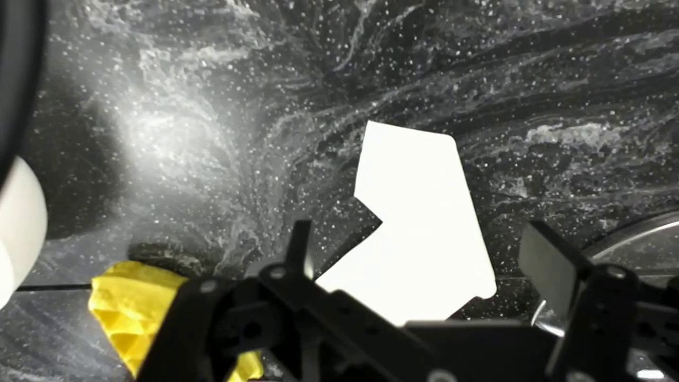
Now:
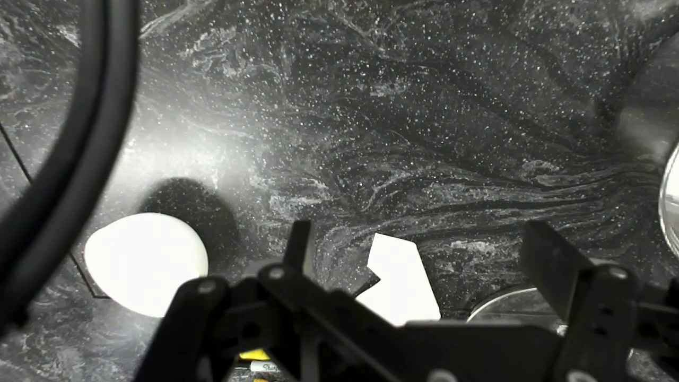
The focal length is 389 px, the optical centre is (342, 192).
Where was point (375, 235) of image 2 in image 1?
[368, 128]
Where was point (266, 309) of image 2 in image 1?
on the gripper
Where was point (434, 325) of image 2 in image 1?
on the gripper
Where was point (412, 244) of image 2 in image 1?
[448, 140]
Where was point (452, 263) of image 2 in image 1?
[526, 180]
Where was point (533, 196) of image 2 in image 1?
out of view
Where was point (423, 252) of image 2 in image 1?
[467, 159]
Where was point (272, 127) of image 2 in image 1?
out of view
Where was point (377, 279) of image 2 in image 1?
[376, 223]
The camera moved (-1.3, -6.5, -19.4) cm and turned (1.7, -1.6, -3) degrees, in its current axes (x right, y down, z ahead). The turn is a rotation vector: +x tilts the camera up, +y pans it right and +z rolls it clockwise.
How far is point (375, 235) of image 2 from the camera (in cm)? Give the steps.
In image 1: (368, 128)
Lens distortion: small
Without the rotation = (368, 128) rotated by (-1.7, 1.6, 3) degrees = (382, 141)
Parallax in y = 141 − 235 = -94 px
Pixels from centre = 141 − 192 = -51 px
Depth = (focal length × move down − pixels from centre × move ahead) / parallax = (389 × (-6.5) − (-51) × (-19.4)) / (-94) = (-2528.5 − 989.4) / (-94) = -3517.9 / (-94) = 37.4 cm
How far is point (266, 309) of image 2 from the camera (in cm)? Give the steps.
In image 1: it moves with the camera, so can't triangulate
Depth by eye ≈ 11.0 cm
